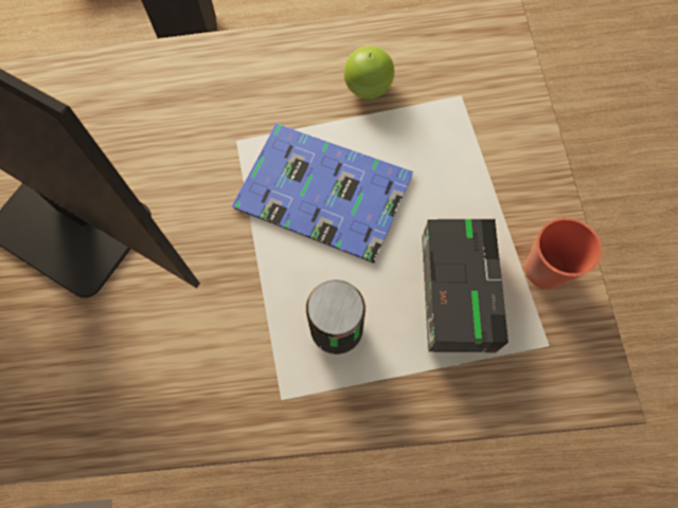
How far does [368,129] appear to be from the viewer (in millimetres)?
927

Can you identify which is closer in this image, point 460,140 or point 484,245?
point 484,245

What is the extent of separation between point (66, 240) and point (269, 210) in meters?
0.311

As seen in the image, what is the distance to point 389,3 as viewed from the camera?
2.186 m

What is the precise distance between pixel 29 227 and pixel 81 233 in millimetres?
85

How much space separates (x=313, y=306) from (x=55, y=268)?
1.348ft

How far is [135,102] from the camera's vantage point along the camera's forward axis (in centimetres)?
95.2

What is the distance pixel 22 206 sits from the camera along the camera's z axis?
0.873 meters

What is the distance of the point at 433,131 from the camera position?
36.37 inches

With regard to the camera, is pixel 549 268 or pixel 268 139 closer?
pixel 549 268

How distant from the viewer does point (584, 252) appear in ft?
2.587

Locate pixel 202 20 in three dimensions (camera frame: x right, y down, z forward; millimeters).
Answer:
(-441, -756, 1856)

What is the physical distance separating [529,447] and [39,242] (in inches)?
53.37

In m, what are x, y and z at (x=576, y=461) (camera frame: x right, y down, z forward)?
(0.637, 0.560, 1.614)

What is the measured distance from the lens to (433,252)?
30.82 inches

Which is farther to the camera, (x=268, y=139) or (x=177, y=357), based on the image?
(x=268, y=139)

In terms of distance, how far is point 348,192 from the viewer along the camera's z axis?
2.878ft
